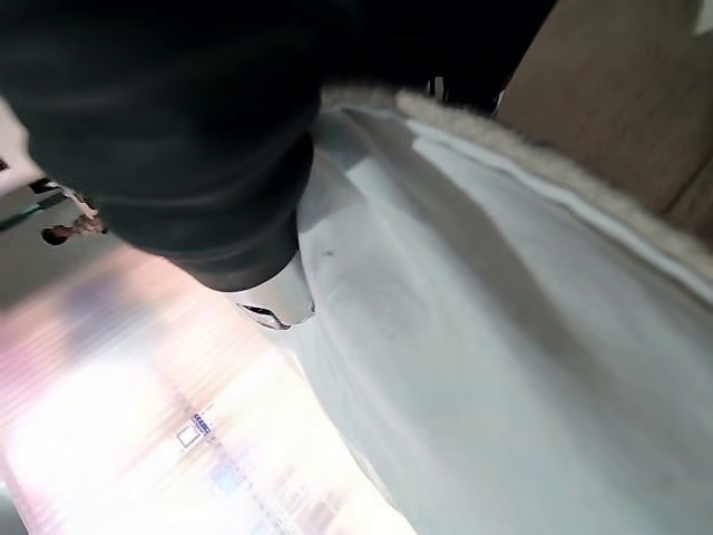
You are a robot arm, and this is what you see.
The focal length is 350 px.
Q1. Point (174, 468): how much farther than point (40, 124)? Round it.
A1. 113cm

Q2. Estimate the distance from the camera to point (193, 75). Round it.
A2. 11cm

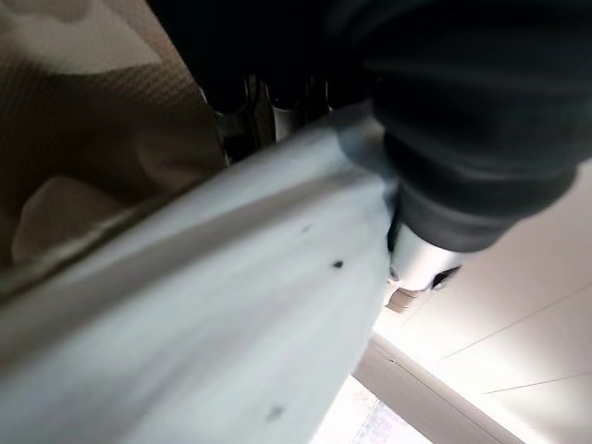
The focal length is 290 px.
Q3. Estimate the distance from the camera to point (520, 120). Round it.
A3. 6cm

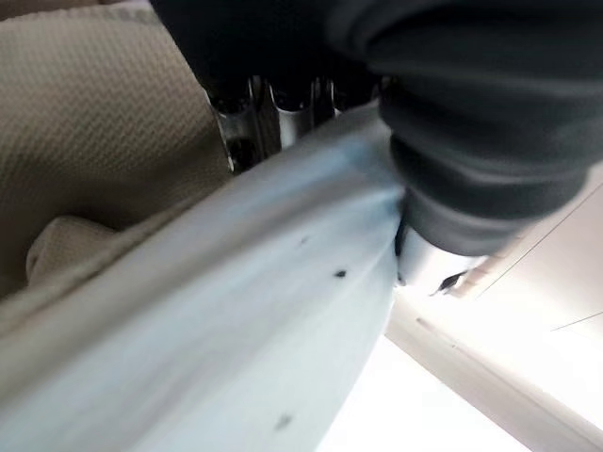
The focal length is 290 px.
Q4. Estimate the distance from the camera to point (345, 289). Round it.
A4. 11cm

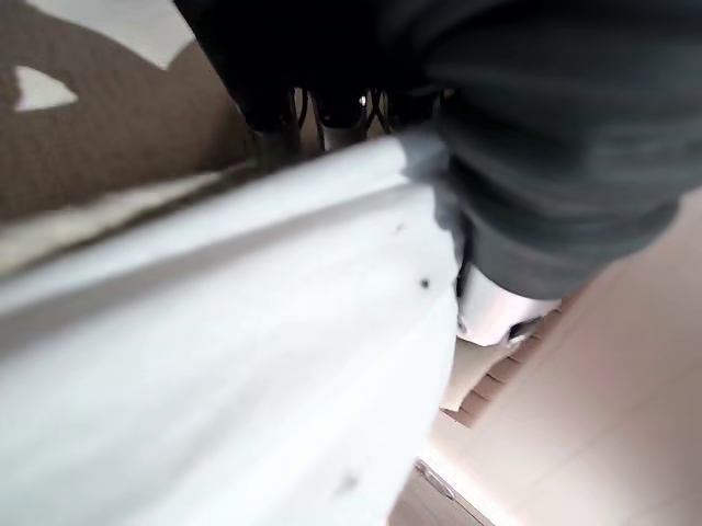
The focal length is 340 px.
Q5. Estimate the distance from the camera to point (61, 367). Round it.
A5. 8cm

